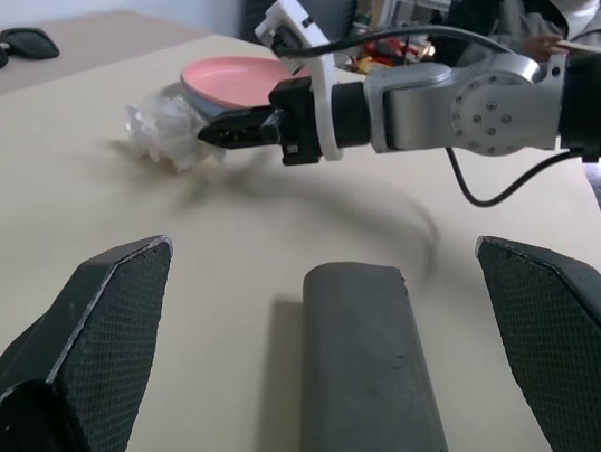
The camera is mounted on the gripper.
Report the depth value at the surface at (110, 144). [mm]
376 millimetres
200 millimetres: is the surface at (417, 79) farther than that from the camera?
Yes
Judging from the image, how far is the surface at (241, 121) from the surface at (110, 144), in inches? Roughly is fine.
5 inches
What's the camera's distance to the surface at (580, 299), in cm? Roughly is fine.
7 centimetres
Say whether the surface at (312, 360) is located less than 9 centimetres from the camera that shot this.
No
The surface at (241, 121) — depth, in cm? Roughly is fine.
32 centimetres
